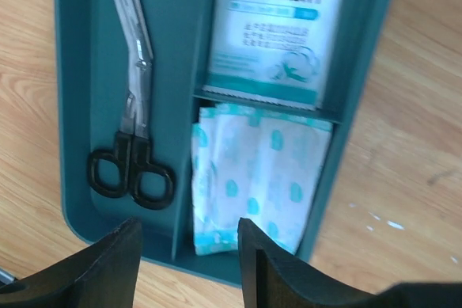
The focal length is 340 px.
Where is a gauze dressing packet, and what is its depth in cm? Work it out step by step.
Pixel: (274, 28)
Opposite edges: (213, 35), (330, 52)
Span in the image = sqrt((330 - 213)^2 + (52 - 35)^2) = 118 px
Physical span ≈ 5.8 cm
Depth = focal length * physical span / span in the image = 340 * 5.8 / 118 = 16.7 cm
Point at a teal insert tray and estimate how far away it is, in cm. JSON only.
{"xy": [179, 13], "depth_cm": 18.4}
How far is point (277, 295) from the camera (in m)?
0.072
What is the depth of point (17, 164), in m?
0.254
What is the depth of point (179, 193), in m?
0.206
